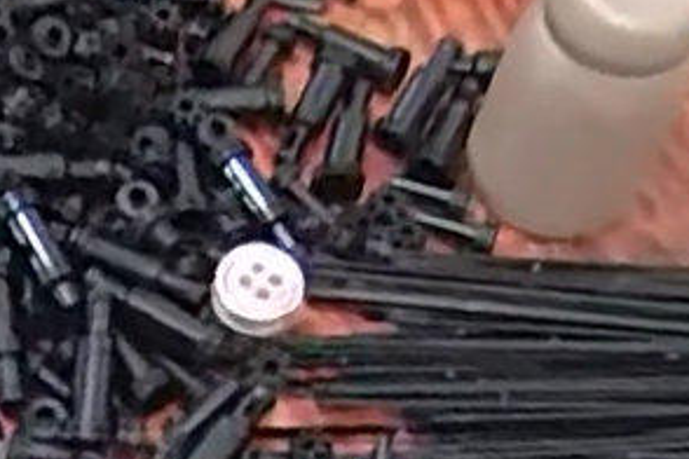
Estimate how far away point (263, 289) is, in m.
0.62
